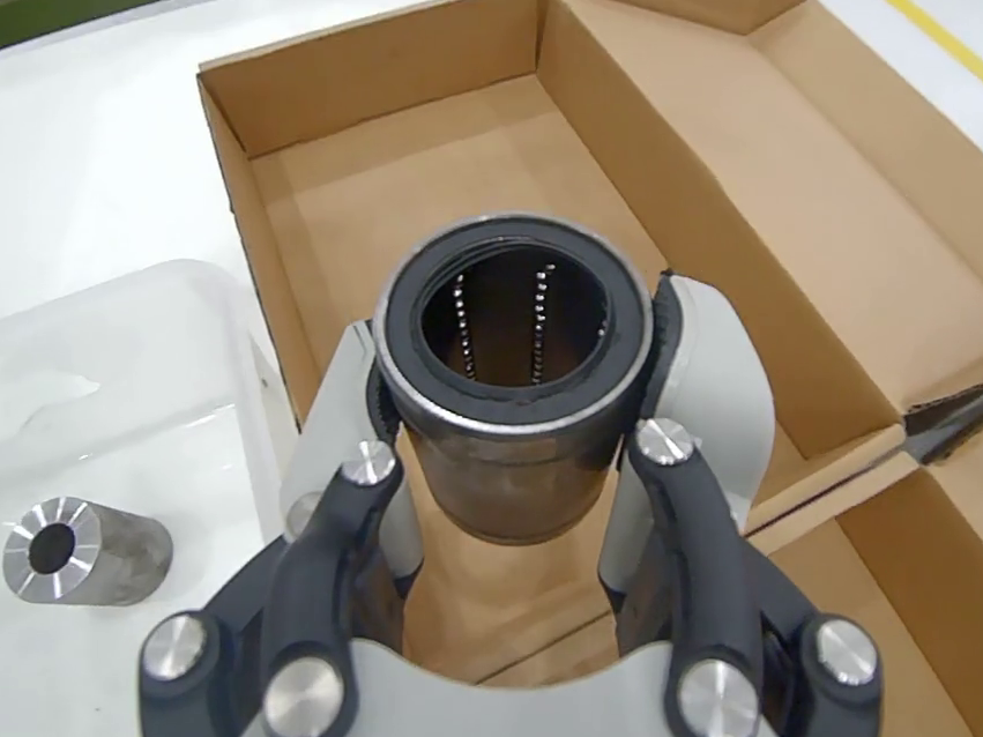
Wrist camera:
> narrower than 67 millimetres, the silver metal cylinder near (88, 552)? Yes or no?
Yes
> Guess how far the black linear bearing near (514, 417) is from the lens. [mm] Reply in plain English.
Estimated at 96 millimetres.
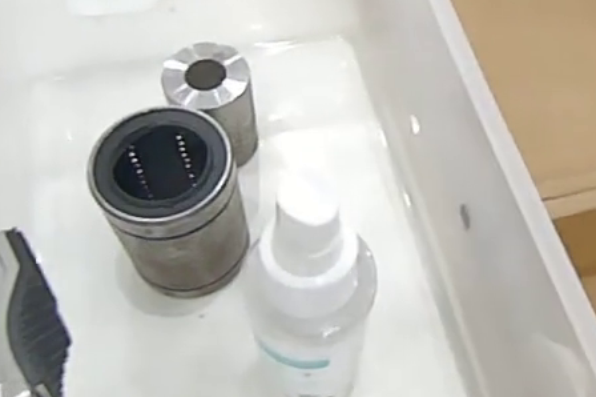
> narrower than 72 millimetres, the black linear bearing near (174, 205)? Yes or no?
Yes
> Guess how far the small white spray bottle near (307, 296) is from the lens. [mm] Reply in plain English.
Estimated at 167 millimetres.
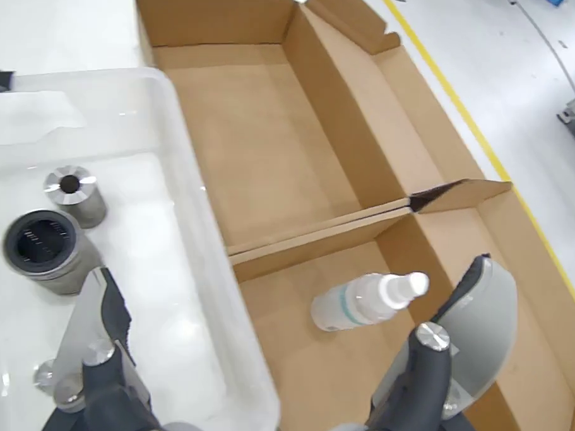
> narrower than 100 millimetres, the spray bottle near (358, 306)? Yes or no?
Yes
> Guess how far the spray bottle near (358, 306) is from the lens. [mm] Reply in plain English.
Estimated at 236 millimetres.
